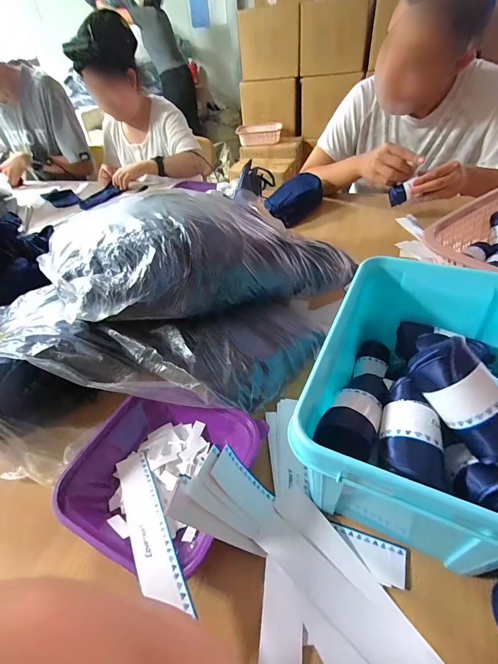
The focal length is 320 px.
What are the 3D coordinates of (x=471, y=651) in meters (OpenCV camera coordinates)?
(0.179, 0.257, 0.261)

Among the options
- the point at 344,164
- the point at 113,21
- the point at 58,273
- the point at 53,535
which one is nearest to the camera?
the point at 53,535

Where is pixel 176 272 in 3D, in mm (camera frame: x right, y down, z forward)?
(-89, -74, 400)

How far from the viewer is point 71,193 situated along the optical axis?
114.9 cm

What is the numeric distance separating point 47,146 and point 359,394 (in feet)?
4.90

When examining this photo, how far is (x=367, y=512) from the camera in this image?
1.102 ft

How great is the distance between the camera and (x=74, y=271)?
1.331ft

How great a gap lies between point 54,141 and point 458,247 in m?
1.41

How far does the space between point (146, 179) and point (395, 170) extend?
939mm

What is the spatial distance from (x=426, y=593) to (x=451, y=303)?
11.60 inches

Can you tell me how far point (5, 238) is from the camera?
0.62 m

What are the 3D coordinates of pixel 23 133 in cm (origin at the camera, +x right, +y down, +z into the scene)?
(-86.3, -75.8, 124.0)

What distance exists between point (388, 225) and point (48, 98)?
122.9cm

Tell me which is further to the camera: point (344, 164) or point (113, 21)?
point (113, 21)

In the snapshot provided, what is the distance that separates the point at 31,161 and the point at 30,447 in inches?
52.65

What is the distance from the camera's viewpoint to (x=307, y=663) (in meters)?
0.26

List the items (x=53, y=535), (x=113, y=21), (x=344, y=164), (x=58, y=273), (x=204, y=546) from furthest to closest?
(x=113, y=21)
(x=344, y=164)
(x=58, y=273)
(x=53, y=535)
(x=204, y=546)

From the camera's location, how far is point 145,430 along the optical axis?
425mm

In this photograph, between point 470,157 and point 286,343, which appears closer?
point 286,343

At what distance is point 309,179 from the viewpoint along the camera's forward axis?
2.816 feet

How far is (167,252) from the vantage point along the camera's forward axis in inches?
15.31

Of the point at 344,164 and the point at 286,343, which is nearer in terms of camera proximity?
the point at 286,343

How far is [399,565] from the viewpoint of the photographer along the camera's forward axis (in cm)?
30.3
